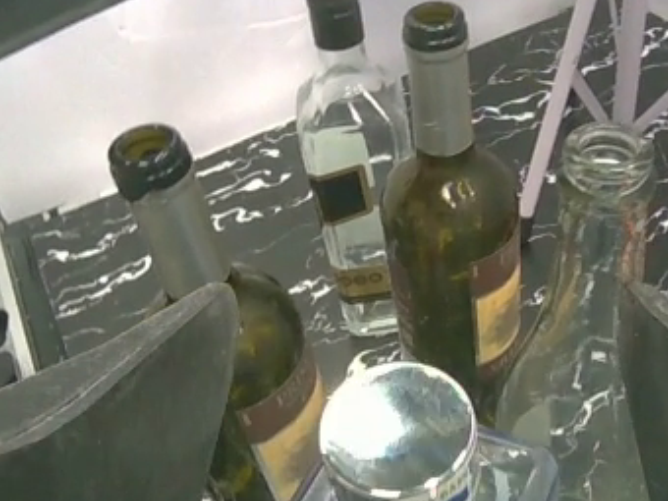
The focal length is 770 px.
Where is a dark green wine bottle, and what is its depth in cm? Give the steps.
Position in the image: (446, 205)
Edge pixels: (382, 212), (517, 212)
Apparent size = 517 − 382 = 135 px
True size ≈ 7.0 cm
Distance from the camera = focal length × true size / apparent size = 770 × 7.0 / 135 = 39.9 cm
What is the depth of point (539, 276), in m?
0.609
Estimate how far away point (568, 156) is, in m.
0.248
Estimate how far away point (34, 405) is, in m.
0.086
